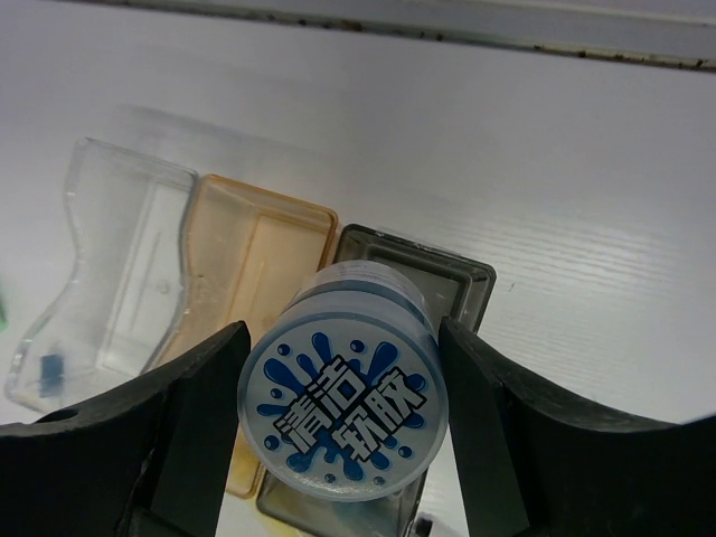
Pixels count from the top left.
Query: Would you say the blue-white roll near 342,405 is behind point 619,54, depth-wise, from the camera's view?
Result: nope
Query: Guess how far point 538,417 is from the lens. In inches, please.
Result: 2.7 in
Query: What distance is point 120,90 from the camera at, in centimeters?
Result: 31.8 cm
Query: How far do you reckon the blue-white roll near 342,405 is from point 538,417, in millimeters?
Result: 74 mm
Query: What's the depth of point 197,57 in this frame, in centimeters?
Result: 31.1 cm
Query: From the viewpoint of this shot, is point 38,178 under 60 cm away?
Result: yep
